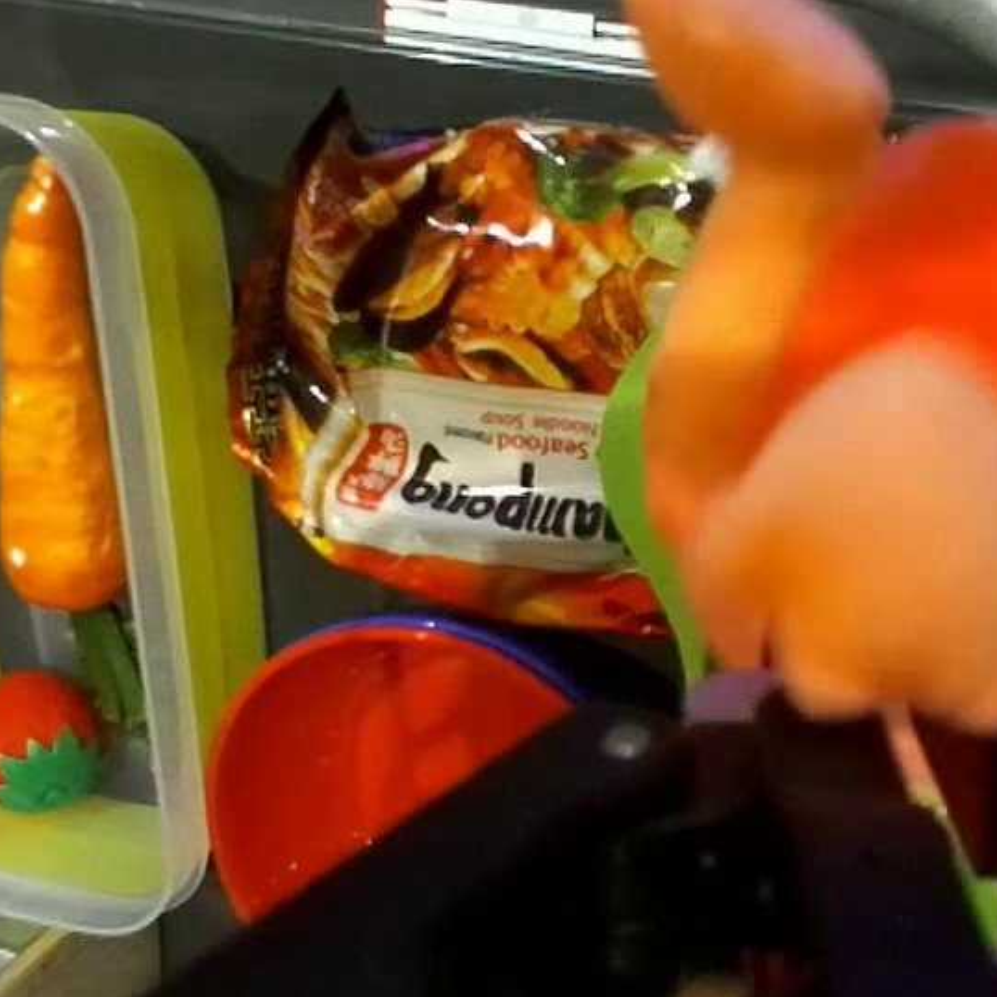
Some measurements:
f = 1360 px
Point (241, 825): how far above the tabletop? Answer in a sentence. Its height is 0.048 metres.
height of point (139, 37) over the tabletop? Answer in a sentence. Its height is 0.000 metres.
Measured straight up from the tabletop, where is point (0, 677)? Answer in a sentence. It's 0.016 metres up.
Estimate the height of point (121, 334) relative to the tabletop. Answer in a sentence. Its height is 0.063 metres.
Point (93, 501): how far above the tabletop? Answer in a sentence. It's 0.034 metres up.
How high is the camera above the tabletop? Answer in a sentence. The camera is at 0.352 metres.
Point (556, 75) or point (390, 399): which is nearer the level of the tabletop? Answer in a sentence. Point (556, 75) is lower.
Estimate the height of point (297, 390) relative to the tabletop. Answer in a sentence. Its height is 0.036 metres.
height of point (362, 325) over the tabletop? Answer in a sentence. It's 0.044 metres up.
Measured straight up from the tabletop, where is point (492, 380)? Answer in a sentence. Its height is 0.045 metres.
